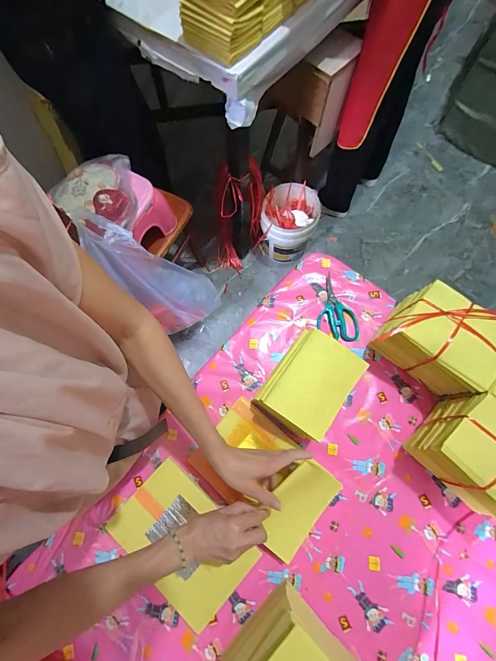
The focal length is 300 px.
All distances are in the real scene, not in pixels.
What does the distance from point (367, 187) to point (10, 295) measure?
5.750 feet

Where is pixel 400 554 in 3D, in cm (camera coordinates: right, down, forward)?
(26.3, 39.4, 50.0)

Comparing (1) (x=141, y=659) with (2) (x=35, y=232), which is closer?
(2) (x=35, y=232)

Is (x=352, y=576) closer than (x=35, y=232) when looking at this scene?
No

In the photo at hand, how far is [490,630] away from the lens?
1.533ft

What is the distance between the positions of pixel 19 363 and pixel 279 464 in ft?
1.17

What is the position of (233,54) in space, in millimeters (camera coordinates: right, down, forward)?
(-39, -635, 748)

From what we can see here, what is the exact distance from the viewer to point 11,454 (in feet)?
0.62

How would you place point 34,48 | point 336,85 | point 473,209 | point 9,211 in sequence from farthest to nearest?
point 473,209 > point 336,85 > point 34,48 > point 9,211

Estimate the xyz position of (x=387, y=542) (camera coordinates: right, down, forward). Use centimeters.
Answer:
(24.4, 37.8, 50.8)

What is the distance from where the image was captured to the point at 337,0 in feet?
2.97

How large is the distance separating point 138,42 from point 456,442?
4.018 feet

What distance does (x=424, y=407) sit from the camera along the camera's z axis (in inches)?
22.97

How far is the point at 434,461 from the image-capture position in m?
0.48

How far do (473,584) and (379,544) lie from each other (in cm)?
15.9

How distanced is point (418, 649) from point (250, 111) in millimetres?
1209

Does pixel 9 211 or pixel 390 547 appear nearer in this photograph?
pixel 9 211

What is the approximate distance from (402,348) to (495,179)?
1562 mm

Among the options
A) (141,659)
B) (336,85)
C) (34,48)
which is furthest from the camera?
(336,85)

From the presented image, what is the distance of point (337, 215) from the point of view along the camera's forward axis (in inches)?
61.95

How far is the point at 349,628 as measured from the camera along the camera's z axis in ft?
1.53

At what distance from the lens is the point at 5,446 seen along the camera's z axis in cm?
18.4

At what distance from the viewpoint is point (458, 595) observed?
1.596ft
